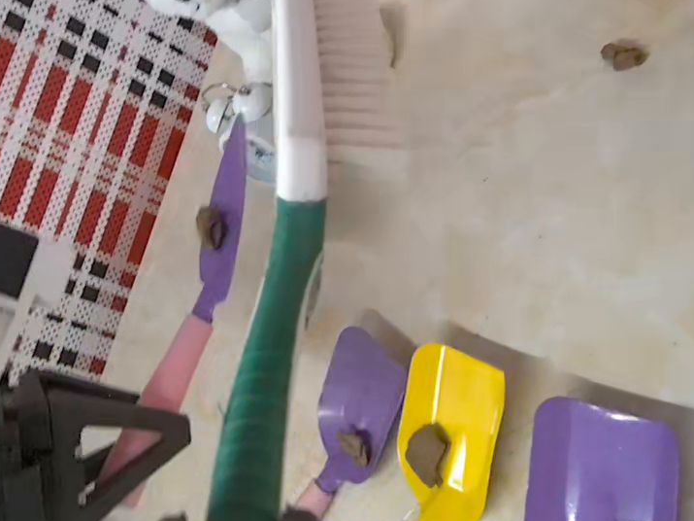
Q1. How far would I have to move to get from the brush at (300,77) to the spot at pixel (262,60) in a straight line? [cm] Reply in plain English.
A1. A string stretched from the brush at (300,77) to the spot at pixel (262,60) would measure 49.5 cm.

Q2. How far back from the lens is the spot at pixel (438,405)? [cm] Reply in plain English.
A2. The camera is separated from the spot at pixel (438,405) by 41.8 cm.

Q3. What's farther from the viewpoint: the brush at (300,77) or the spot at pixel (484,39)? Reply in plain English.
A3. For the brush at (300,77) versus the spot at pixel (484,39), the deeper object is the spot at pixel (484,39).

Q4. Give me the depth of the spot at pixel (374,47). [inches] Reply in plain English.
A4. The spot at pixel (374,47) appears at a camera distance of 6.2 in.

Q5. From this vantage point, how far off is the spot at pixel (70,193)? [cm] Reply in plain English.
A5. The estimated depth of the spot at pixel (70,193) from the camera is 76.7 cm.

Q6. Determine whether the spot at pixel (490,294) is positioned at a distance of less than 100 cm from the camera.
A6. Yes.

